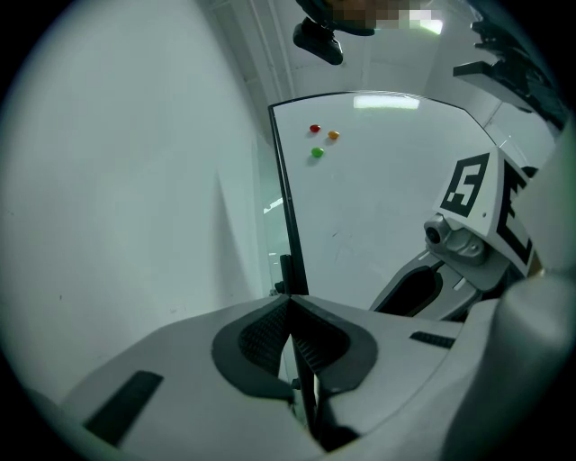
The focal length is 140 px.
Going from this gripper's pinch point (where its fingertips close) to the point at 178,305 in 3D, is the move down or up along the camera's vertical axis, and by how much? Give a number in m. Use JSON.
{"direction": "down", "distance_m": 0.105}

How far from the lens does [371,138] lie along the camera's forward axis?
10.93 inches

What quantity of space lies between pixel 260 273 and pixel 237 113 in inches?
45.06

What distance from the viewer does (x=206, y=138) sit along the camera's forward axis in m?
0.427

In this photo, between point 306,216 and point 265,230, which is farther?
point 265,230

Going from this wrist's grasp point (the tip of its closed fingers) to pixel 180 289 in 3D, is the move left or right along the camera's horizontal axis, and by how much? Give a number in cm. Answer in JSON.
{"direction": "left", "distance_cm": 24.4}

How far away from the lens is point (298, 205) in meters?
0.266

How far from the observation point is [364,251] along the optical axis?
0.217 metres

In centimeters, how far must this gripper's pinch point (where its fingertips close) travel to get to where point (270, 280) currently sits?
72.5

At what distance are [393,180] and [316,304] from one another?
0.981ft

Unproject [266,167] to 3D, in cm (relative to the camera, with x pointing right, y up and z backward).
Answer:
(-19.6, 57.6, -115.4)

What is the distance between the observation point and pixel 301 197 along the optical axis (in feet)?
0.886

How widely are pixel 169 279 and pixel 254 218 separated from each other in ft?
1.902

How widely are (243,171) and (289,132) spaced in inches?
19.71

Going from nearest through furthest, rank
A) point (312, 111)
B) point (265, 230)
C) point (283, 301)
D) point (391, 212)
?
point (283, 301) < point (391, 212) < point (312, 111) < point (265, 230)

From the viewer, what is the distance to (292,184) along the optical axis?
283 millimetres

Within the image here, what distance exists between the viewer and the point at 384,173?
246 millimetres

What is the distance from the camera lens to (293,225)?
0.255 meters

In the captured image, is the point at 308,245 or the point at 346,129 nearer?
the point at 308,245

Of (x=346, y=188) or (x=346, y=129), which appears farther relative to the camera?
(x=346, y=129)

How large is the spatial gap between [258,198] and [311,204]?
70.2 centimetres

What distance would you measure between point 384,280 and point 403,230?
0.325ft

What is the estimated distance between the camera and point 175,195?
0.277m

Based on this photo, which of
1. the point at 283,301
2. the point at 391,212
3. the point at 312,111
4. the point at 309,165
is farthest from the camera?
the point at 312,111

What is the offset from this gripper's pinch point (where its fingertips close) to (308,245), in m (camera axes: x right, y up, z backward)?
(0.027, 0.027, -0.131)

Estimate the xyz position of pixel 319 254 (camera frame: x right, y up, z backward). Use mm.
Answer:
(55, -42, -232)

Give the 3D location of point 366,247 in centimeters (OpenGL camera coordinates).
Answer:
(13.7, -2.9, -21.8)
